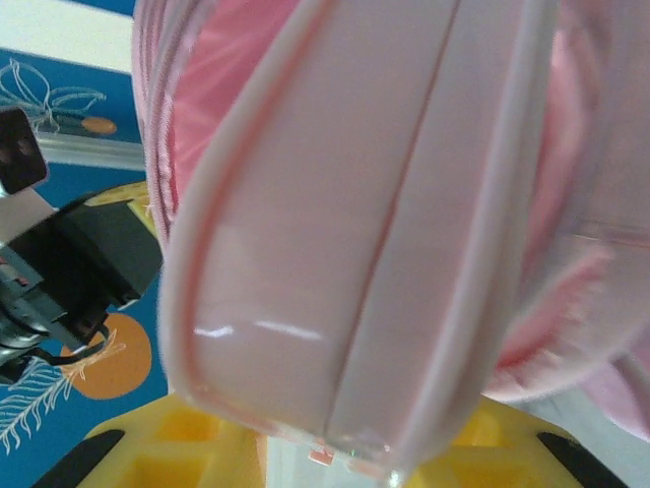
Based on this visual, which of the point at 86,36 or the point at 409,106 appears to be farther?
the point at 86,36

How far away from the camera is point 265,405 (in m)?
0.067

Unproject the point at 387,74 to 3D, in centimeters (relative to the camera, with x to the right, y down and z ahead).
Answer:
(1.1, -2.8, 6.6)

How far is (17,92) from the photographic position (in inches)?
25.65

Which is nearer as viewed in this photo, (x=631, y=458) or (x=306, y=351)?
(x=306, y=351)

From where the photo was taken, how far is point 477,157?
0.065 meters

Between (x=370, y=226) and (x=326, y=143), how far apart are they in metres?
0.016

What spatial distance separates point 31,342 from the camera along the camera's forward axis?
0.782ft

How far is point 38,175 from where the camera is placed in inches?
8.92

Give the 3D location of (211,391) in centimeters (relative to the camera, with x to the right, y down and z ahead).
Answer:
(-1.9, 2.5, 6.8)

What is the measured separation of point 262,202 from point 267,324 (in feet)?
0.066

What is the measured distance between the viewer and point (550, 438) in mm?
62

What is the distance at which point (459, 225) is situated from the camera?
0.064 meters

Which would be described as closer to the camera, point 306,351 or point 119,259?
point 306,351

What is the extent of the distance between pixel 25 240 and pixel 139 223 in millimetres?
54

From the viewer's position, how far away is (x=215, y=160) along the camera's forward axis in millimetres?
68
